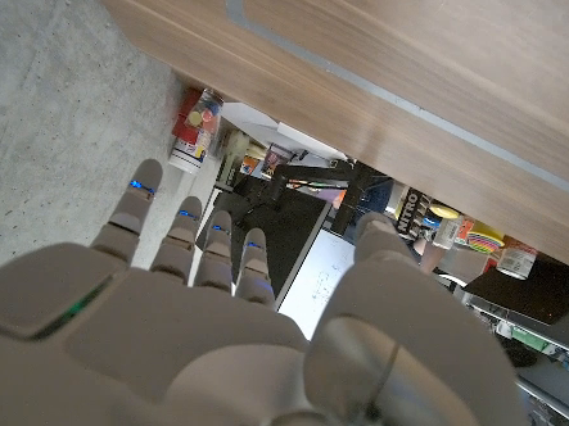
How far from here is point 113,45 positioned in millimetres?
490

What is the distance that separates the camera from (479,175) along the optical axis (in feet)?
1.373

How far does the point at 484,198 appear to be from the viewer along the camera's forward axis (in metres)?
0.491

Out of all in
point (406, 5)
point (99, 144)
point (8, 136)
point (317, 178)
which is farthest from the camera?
point (317, 178)

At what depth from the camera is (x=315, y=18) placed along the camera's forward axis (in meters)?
0.265

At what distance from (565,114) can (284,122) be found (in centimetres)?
39.8

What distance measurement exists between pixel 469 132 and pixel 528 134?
5.2 cm

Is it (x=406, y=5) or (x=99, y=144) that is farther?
(x=99, y=144)

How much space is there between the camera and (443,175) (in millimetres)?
470

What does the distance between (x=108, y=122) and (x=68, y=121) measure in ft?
0.370

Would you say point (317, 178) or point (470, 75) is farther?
point (317, 178)

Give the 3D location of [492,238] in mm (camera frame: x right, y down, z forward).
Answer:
(520, 60, 746)

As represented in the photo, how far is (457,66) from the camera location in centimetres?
24.9

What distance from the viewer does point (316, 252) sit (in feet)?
6.827

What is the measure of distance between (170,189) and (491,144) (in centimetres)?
107.2

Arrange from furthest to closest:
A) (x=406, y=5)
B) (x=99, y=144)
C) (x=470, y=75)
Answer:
(x=99, y=144), (x=470, y=75), (x=406, y=5)

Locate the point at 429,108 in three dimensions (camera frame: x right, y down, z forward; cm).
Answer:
(15.5, -10.4, 32.0)

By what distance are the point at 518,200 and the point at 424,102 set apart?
0.836ft

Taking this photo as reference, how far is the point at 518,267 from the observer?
2.418ft

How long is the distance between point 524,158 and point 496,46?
0.573ft

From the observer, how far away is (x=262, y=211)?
3.135ft

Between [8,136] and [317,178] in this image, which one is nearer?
[8,136]

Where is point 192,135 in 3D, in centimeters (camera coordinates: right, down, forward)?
(-28.0, -21.4, 84.4)
